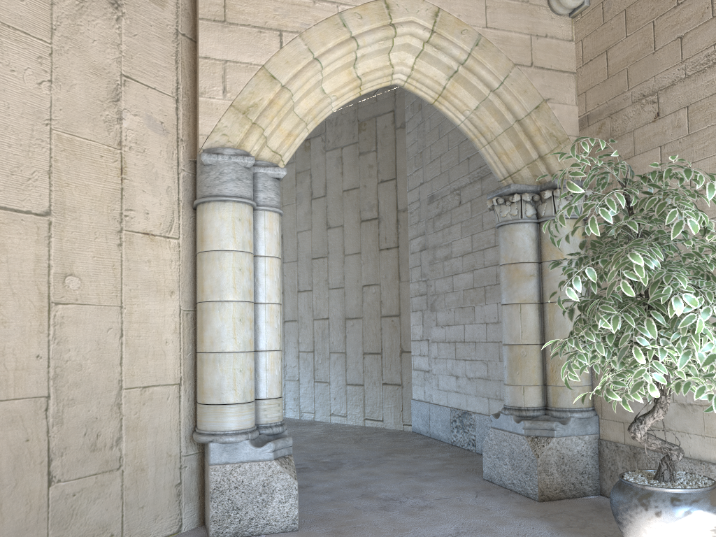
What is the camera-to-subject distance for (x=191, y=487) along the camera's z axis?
2.91 metres

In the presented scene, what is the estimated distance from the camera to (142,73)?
9.14ft

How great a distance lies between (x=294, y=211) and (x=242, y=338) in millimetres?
4434

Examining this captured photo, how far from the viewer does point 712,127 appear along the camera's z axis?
2711mm

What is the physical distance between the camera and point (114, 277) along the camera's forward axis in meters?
2.60

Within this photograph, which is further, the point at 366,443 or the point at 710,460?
the point at 366,443

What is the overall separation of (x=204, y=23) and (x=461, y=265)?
2728mm

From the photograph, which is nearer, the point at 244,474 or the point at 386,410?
the point at 244,474

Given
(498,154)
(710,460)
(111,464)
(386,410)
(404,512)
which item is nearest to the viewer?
(111,464)

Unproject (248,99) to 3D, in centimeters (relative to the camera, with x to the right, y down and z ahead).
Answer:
(-52, -95, 297)

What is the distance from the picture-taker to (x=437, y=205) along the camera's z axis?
5.34 meters

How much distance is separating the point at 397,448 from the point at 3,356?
3.31 meters

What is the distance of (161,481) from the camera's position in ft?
9.06

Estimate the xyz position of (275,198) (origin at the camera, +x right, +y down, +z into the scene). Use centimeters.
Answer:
(-42, -49, 311)

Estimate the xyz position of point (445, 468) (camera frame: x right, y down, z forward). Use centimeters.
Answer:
(58, 114, 415)

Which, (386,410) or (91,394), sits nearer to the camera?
(91,394)

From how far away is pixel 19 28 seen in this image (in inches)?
90.2

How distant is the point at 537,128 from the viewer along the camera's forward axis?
11.4 ft

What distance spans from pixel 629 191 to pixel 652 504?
1.14m

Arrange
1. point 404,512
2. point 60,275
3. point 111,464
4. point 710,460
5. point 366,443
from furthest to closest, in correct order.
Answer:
point 366,443 > point 404,512 > point 710,460 > point 111,464 > point 60,275

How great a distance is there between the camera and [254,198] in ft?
10.0

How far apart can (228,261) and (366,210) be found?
364cm

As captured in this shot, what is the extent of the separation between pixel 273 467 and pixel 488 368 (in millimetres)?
2176
